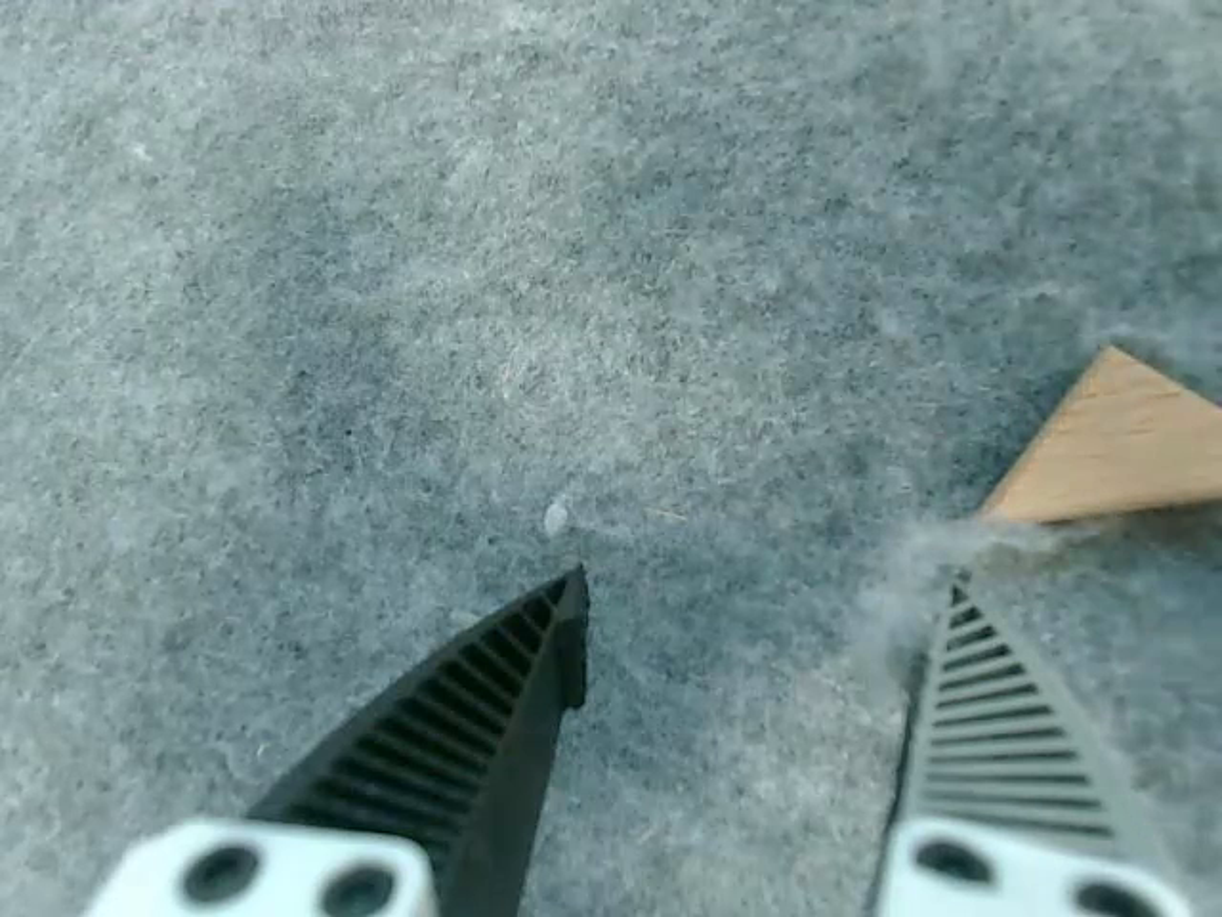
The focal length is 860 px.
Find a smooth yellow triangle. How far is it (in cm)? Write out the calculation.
Location: (1131, 440)
Edges: (1101, 354), (1101, 514)
Apparent span = 514 - 354 = 160 px
Real span ≈ 2.4 cm
Depth = focal length * real span / apparent span = 860 * 2.4 / 160 = 12.9 cm
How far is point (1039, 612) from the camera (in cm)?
13.0
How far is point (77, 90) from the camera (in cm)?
20.1
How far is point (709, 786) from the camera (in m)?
0.136
